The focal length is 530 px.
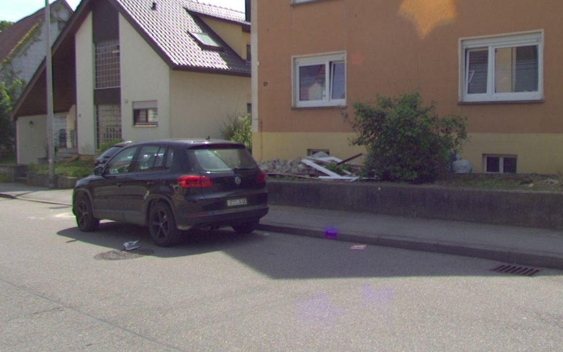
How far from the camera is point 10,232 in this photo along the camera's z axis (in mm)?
10727

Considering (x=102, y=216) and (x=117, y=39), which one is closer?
(x=102, y=216)

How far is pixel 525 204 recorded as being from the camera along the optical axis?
7.74 meters

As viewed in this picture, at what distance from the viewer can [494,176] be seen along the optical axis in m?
10.3

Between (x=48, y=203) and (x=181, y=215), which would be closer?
(x=181, y=215)

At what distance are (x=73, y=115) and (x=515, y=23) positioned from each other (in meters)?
25.9

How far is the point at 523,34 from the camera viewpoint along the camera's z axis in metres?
10.6

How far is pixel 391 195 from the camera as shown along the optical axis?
9.47m

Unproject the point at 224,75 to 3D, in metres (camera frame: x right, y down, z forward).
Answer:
(-2.33, -4.07, 22.27)

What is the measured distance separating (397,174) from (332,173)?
183cm

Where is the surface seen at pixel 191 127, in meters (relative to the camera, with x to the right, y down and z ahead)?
(-3.58, -1.92, 21.89)

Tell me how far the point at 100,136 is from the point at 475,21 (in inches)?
736

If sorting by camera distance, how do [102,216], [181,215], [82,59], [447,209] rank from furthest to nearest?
1. [82,59]
2. [102,216]
3. [447,209]
4. [181,215]

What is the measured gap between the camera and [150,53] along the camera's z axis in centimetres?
2156

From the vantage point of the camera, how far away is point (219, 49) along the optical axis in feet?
76.0

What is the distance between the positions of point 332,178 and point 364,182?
2.20 ft

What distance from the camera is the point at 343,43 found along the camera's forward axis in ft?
44.5

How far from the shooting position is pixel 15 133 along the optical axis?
116 feet

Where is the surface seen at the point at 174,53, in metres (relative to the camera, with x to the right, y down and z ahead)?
(-4.12, -4.65, 20.93)

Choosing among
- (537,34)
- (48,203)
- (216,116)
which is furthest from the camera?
(216,116)

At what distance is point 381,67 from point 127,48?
43.9 feet

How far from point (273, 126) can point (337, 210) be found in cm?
559

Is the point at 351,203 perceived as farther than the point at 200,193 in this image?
Yes
